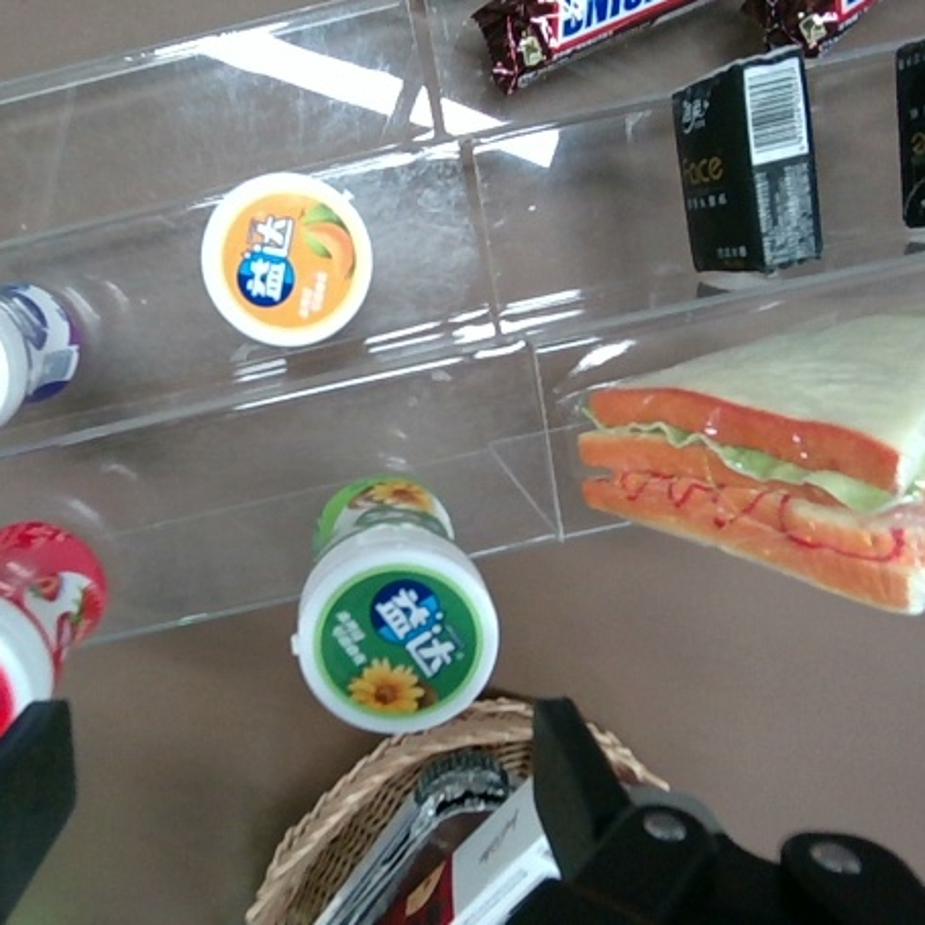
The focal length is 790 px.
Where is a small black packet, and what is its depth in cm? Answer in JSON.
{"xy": [742, 121], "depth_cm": 27.3}
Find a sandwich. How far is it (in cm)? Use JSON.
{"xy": [828, 451], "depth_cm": 19.5}
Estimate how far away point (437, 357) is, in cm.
28.4
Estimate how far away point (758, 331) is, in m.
0.279
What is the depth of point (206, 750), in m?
0.469
